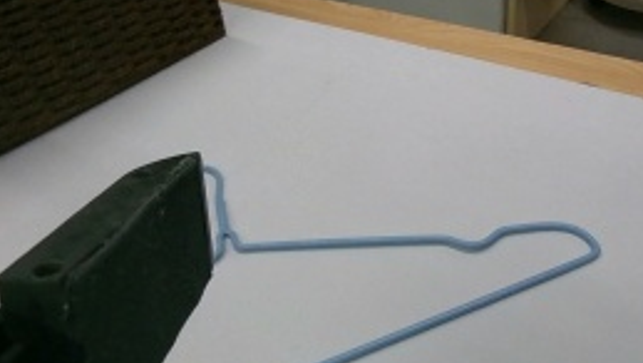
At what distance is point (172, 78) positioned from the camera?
535 millimetres

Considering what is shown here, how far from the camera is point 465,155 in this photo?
0.37 m

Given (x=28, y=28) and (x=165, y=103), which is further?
(x=165, y=103)

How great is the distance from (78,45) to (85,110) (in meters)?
0.06

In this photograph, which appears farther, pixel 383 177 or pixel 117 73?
pixel 117 73

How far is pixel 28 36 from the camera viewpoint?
0.45 m

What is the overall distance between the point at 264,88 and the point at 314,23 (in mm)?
140

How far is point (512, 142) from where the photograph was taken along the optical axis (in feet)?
1.23

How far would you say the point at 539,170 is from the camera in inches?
13.66

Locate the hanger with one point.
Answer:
(408, 244)

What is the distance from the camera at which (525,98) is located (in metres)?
0.41

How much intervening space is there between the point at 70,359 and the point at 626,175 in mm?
346

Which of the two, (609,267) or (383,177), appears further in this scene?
(383,177)

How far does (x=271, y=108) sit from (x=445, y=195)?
0.18 meters

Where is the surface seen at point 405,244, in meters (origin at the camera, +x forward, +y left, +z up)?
(0.320, -0.051, -0.037)

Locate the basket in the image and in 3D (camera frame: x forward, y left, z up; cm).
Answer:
[26,18], at (44.5, 22.7, 12.7)

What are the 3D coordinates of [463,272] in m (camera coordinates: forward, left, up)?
(0.296, -0.079, -0.050)

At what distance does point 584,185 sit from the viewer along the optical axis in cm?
32.9

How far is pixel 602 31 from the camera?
1638mm
